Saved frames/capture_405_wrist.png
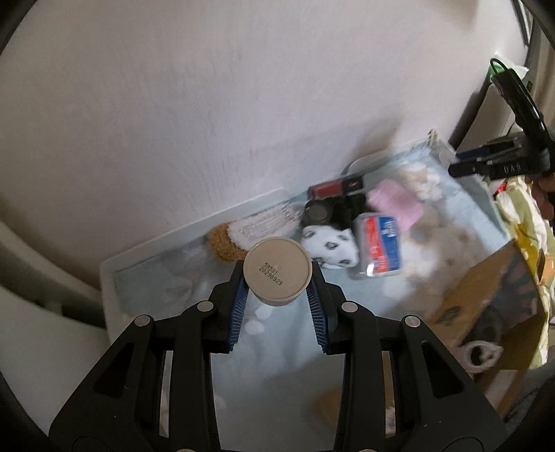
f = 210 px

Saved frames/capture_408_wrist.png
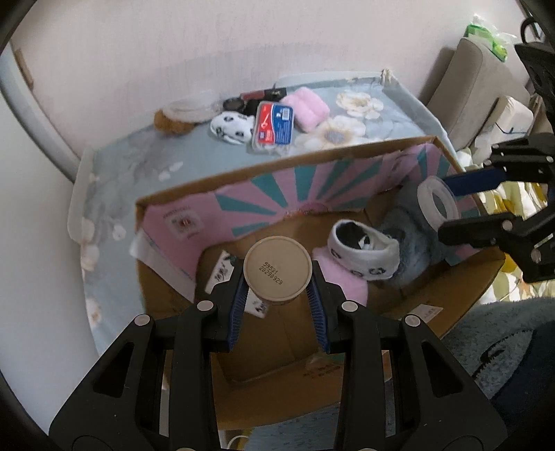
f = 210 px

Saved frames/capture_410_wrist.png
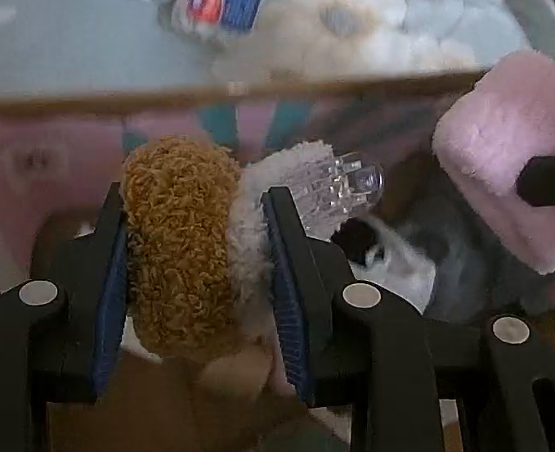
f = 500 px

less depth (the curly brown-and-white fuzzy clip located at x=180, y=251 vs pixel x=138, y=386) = the curly brown-and-white fuzzy clip located at x=180, y=251
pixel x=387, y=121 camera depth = 24.9 centimeters
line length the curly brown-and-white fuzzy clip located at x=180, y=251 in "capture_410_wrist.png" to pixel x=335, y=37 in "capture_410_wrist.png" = 29.1 centimeters
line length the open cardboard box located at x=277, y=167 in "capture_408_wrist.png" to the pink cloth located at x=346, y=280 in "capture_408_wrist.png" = 12.2 centimeters
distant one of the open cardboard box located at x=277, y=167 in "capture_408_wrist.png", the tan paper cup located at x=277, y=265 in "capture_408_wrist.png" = the open cardboard box
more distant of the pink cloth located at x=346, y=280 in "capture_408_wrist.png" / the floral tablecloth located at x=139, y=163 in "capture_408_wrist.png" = the floral tablecloth
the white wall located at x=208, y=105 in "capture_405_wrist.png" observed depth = 12.0 centimeters
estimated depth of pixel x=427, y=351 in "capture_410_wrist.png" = 7.5 centimeters
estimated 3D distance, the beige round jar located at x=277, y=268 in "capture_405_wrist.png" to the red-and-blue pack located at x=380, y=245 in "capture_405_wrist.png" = 17.8 centimeters
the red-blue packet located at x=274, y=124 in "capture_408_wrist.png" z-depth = 27.6 centimeters
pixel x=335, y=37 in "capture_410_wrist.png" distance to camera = 35.7 centimeters
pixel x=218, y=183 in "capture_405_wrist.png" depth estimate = 18.2 centimeters
